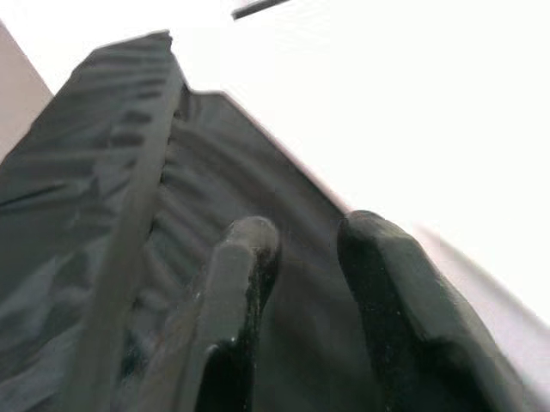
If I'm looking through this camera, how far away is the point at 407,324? 59 mm
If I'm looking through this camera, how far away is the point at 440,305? 59 mm
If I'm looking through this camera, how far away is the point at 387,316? 68 mm
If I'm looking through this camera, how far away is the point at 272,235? 92 mm
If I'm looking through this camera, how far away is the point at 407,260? 67 mm
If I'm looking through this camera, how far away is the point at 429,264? 67 mm
